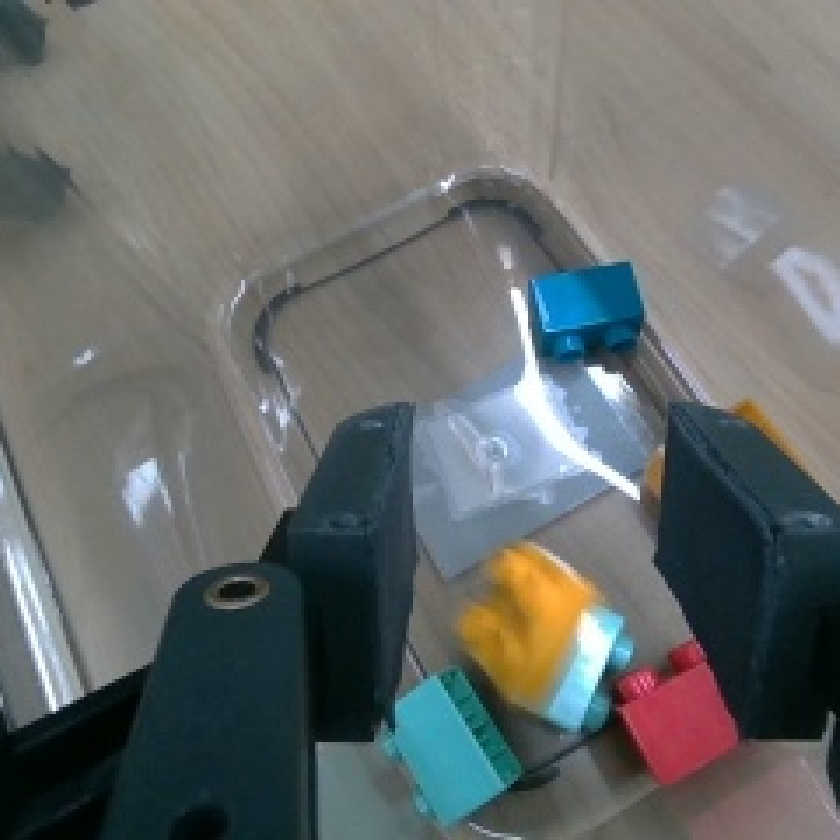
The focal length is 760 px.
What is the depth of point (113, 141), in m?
0.290
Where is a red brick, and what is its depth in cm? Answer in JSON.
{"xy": [673, 701], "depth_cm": 17.2}
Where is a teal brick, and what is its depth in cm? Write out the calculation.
Position in the image: (456, 743)
Edges: (411, 768), (495, 718)
Span in the image = √((495 - 411)² + (768 - 718)²) = 98 px
Physical span ≈ 2.4 cm
Depth = focal length · physical span / span in the image = 760 · 2.4 / 98 = 18.6 cm
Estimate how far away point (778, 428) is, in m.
0.229
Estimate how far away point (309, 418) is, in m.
0.241
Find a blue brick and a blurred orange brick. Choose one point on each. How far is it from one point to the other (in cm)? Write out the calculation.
Blue brick: at (589, 309), depth ≈ 22.6 cm
Blurred orange brick: at (526, 635), depth ≈ 19.0 cm
Offset in the image plane ≈ 8.9 cm
Depth offset = 22.6 - 19.0 = 3.6 cm
Total distance = √(offset in the image plane² + depth offset²) = √(8.9² + 3.6²) = 9.6 cm
